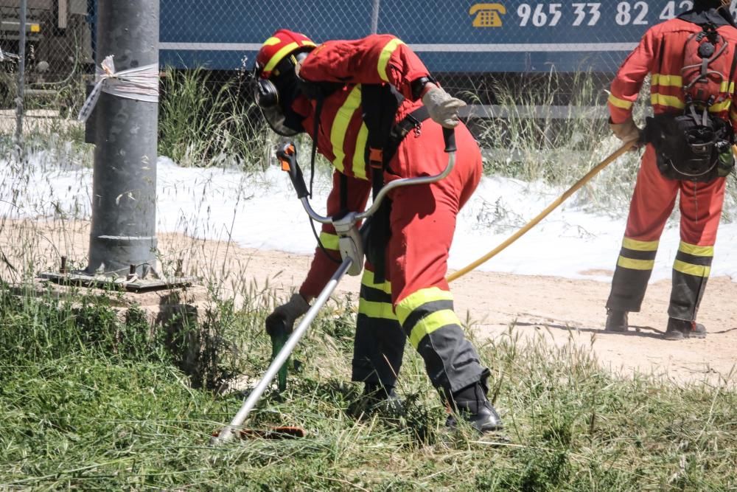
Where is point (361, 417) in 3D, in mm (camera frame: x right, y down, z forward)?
(-25, 615, 6828)

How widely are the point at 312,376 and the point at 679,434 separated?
1910 millimetres

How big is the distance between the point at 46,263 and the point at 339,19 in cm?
1110

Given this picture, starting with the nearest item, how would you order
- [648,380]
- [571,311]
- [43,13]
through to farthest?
[648,380]
[571,311]
[43,13]

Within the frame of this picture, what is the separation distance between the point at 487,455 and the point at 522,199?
11.4m

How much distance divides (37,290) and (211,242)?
6757 mm

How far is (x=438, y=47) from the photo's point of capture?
1936 centimetres

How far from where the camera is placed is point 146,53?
8656 millimetres

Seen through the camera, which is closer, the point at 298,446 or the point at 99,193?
the point at 298,446

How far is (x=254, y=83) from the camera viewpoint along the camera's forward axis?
728 cm

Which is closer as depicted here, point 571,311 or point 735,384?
point 735,384

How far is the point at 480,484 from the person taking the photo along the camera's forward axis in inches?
231

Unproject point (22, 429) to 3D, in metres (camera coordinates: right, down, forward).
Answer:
(-1.18, 0.63, 6.48)

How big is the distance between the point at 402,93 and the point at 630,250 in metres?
5.52

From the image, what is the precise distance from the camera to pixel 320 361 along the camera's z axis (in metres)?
8.53

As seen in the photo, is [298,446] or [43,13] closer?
[298,446]

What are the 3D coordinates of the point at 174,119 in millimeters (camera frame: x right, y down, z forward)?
(-2076, -1347, 20297)

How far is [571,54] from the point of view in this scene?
18687mm

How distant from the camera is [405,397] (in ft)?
24.8

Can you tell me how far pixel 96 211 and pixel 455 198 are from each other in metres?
2.52

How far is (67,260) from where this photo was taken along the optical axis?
9.12m

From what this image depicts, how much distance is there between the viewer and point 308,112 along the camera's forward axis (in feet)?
24.1

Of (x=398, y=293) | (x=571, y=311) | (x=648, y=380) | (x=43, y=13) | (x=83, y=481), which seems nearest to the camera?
(x=83, y=481)
